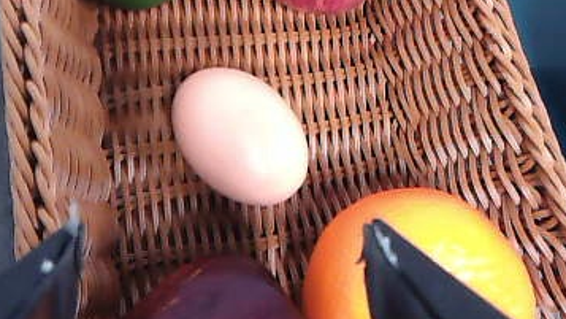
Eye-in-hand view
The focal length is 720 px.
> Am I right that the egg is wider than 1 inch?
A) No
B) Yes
B
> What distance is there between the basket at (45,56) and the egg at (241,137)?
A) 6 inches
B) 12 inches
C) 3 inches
C
